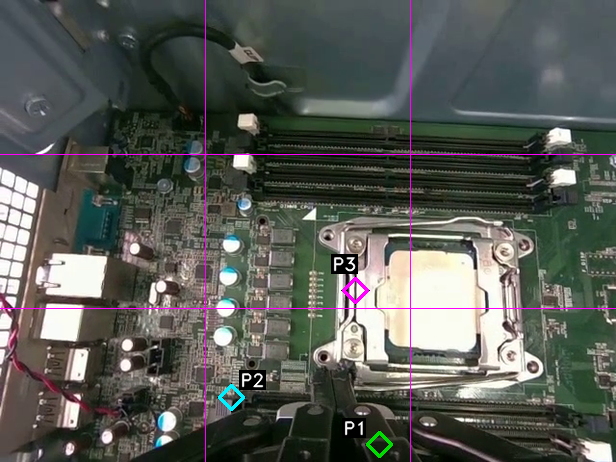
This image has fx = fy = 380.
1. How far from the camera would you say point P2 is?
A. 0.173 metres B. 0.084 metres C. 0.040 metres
A.
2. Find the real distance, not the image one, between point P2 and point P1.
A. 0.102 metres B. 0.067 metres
A.
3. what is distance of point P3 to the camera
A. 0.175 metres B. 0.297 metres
A.
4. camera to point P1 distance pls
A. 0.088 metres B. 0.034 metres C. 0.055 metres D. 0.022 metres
A.
